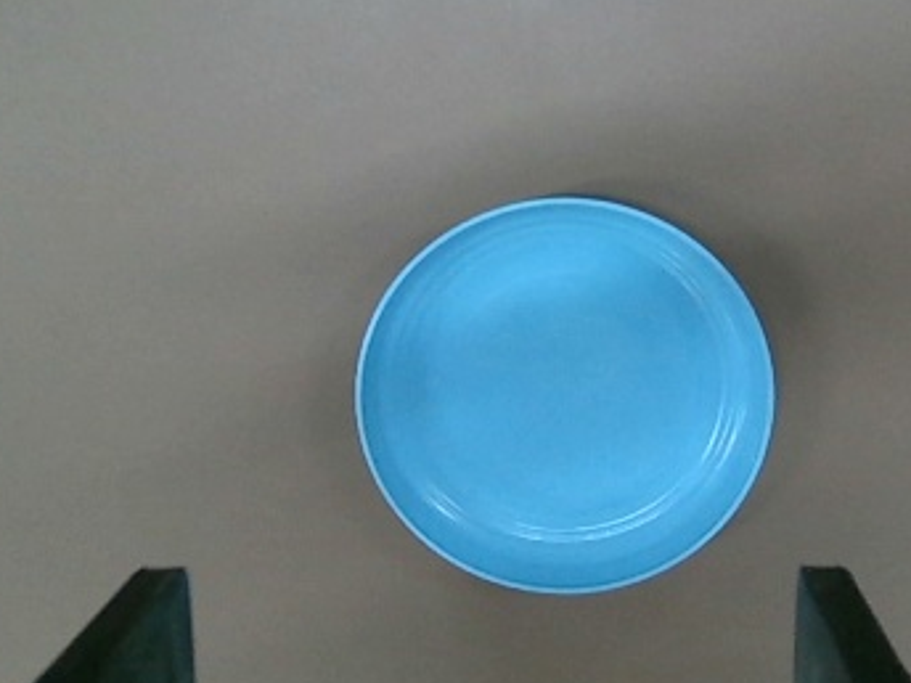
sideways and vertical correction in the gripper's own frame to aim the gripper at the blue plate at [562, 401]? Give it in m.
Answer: right: 0.010, then down: 0.065
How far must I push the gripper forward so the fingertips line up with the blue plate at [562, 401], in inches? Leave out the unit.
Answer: 13.2
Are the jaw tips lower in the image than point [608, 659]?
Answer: no
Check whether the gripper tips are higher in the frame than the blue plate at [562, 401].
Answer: no
